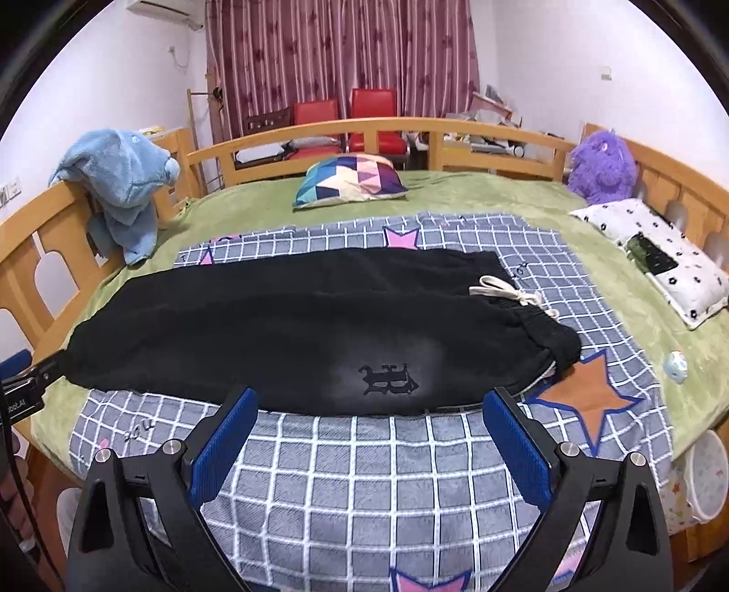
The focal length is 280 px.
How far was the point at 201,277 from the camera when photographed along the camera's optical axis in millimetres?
541

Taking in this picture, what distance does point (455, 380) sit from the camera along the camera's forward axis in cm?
32.0

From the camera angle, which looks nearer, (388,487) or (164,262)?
(388,487)

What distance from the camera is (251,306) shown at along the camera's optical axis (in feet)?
1.367

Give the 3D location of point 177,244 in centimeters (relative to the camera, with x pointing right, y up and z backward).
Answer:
(-62.9, 21.3, -74.3)

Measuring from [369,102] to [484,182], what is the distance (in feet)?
4.815

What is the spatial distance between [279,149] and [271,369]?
77.64 inches

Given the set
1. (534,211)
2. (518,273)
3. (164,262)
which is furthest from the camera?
(534,211)

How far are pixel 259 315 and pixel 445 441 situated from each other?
0.312 meters

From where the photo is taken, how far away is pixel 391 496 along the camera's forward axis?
232 mm

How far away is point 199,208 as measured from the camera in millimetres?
988

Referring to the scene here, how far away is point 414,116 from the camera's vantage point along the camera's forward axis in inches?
79.55

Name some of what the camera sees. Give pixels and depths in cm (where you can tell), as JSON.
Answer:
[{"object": "wooden rail", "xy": [28, 228]}, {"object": "white spotted pillow", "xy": [692, 279]}, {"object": "purple plush toy", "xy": [602, 166]}, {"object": "green bedspread", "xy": [479, 191], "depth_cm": 91.9}, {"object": "geometric cushion", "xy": [351, 180], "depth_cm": 83.6}, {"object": "blue plush towel", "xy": [119, 182]}]

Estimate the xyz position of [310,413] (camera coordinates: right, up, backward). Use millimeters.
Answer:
(-70, -121, -308)

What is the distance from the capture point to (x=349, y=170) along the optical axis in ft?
2.818

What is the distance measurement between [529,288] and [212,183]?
2682 mm

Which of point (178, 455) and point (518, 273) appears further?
point (518, 273)

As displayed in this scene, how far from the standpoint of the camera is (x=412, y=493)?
233 millimetres
